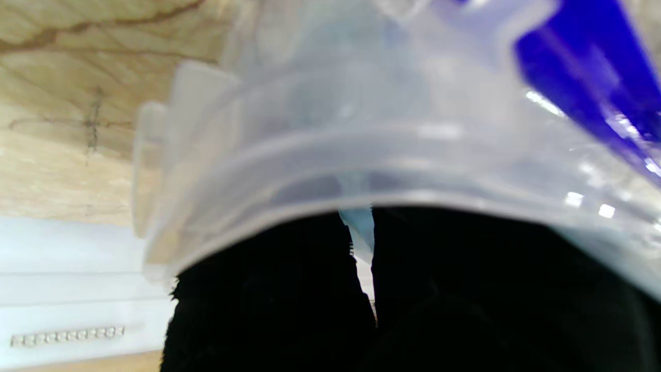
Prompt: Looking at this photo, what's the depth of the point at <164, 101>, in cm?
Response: The point at <164, 101> appears at a camera distance of 11.1 centimeters.

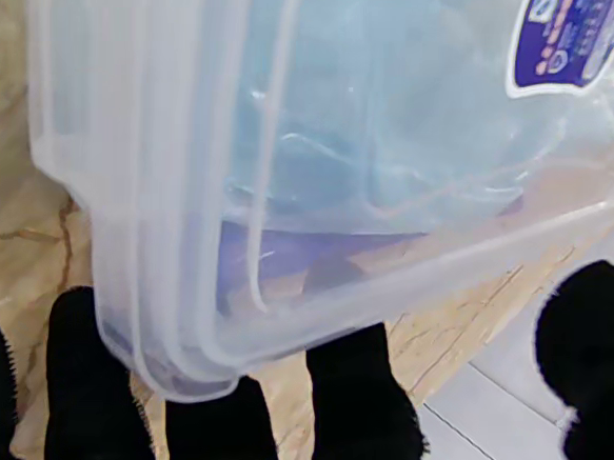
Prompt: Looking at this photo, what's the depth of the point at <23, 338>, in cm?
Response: The point at <23, 338> appears at a camera distance of 15.9 centimeters.

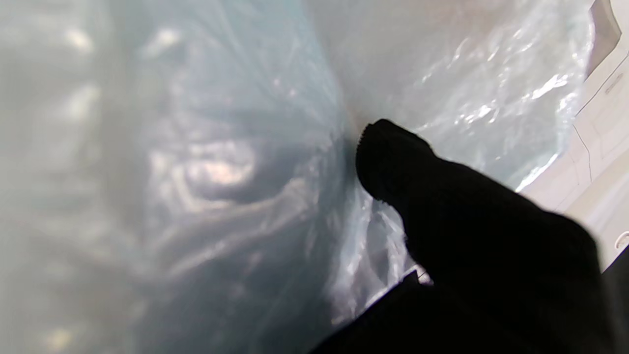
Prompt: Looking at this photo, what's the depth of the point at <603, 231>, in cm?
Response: The point at <603, 231> appears at a camera distance of 71.6 centimeters.

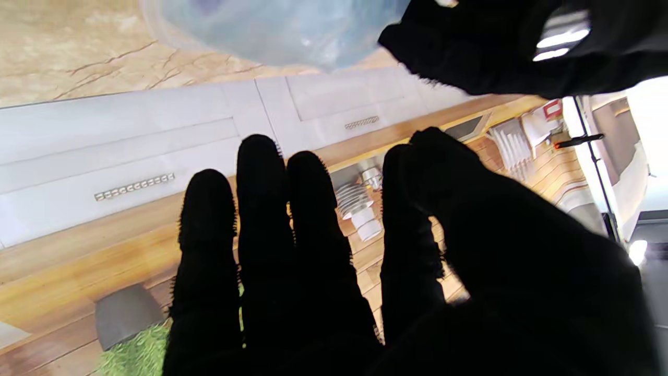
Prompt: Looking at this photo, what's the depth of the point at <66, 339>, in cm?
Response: The point at <66, 339> appears at a camera distance of 27.7 centimeters.

